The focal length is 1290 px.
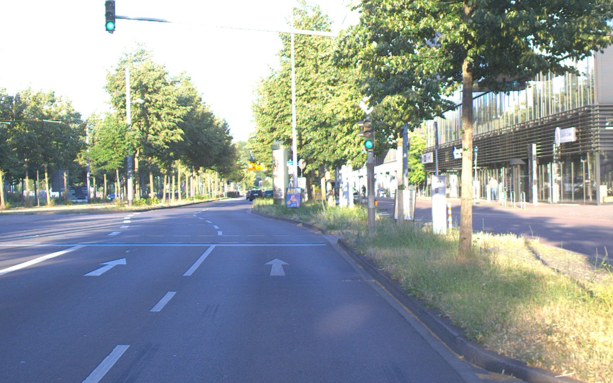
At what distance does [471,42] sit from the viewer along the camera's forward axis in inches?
763

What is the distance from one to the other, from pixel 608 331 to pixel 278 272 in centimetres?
1023

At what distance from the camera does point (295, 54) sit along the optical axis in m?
66.5

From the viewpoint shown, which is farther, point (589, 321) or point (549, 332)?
point (589, 321)

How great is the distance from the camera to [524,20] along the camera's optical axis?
18.8 m

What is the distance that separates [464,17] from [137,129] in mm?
58183

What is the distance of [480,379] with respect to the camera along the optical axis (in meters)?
10.1

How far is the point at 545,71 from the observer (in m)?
22.0

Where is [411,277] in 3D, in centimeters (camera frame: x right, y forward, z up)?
(146, 1788, -118)

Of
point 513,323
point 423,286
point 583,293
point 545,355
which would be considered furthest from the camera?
point 423,286

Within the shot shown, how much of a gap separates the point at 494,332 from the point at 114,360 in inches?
129

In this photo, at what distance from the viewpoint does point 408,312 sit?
49.2ft

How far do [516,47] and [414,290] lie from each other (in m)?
5.38

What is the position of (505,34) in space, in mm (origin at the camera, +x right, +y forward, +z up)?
(2976, 19346, 2330)

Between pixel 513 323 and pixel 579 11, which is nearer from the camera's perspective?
pixel 513 323

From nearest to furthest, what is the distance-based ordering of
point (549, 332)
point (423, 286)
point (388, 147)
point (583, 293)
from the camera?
point (549, 332) → point (583, 293) → point (423, 286) → point (388, 147)

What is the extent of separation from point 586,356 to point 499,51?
10.3 m

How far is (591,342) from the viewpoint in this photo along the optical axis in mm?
10355

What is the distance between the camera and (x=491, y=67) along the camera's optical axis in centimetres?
2227

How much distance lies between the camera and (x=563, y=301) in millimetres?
13773

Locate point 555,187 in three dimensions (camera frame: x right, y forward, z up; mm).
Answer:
(14809, 76974, 250)

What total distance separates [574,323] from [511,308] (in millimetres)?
1504

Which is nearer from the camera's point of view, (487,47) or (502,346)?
(502,346)
